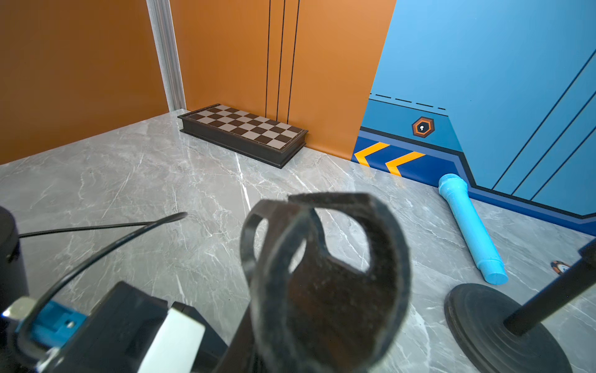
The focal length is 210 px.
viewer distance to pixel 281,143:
497 mm.
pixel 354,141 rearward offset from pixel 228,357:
502 mm.
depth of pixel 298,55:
516 mm.
